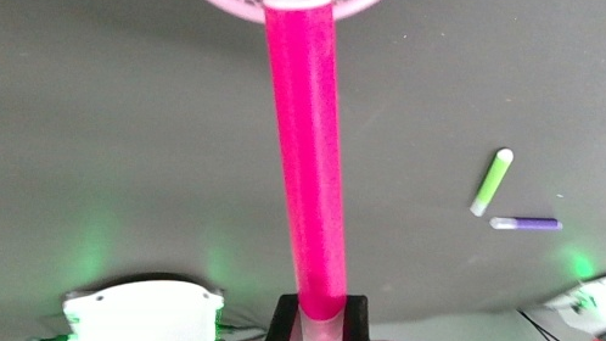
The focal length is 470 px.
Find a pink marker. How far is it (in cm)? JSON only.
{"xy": [297, 6], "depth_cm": 10.3}
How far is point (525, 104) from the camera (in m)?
0.42
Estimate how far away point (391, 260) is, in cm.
69.4
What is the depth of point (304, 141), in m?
0.12
